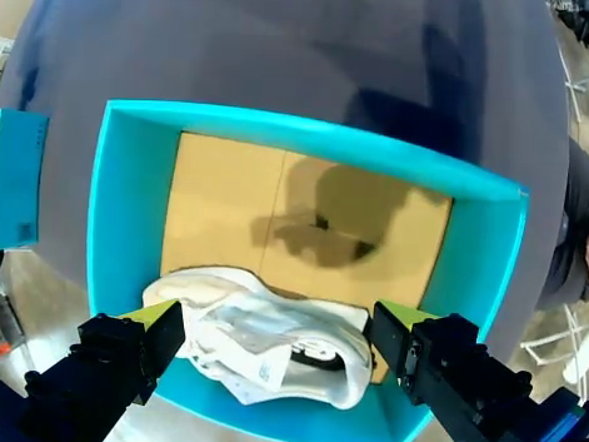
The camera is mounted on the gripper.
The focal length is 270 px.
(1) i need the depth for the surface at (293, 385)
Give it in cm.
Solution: 25.2 centimetres
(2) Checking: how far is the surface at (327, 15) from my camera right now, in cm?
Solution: 27.5 centimetres
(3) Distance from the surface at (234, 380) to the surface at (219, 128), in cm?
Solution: 25.5 centimetres
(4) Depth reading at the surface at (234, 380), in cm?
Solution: 23.6 centimetres
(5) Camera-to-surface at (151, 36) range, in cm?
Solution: 31.0 centimetres
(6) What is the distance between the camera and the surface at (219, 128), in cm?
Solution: 23.2 centimetres
